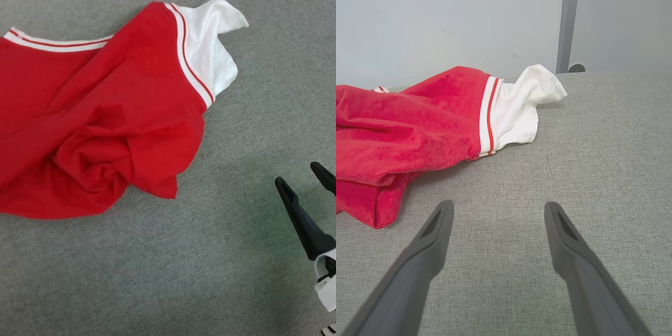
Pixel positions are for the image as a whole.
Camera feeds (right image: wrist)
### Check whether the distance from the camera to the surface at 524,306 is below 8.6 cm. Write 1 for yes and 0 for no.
0

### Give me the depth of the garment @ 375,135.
About 19.0 cm

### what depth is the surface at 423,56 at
About 54.2 cm

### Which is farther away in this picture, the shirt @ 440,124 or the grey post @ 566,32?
The grey post

